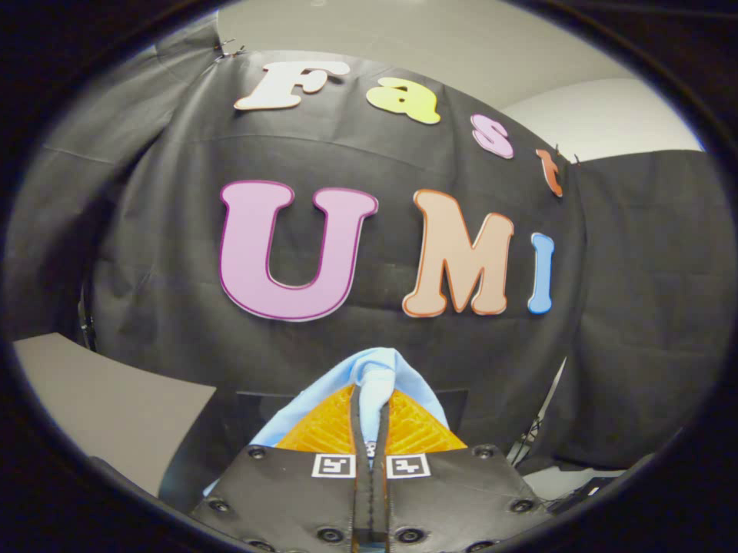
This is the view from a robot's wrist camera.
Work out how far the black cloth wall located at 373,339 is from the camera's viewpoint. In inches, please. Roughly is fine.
20 in
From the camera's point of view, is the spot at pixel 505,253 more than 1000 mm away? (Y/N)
N
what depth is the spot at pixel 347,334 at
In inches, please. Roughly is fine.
19 in
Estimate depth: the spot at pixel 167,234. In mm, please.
398 mm
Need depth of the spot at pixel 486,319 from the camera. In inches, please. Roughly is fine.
23 in
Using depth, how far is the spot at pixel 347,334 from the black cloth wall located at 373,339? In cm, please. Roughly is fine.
5 cm
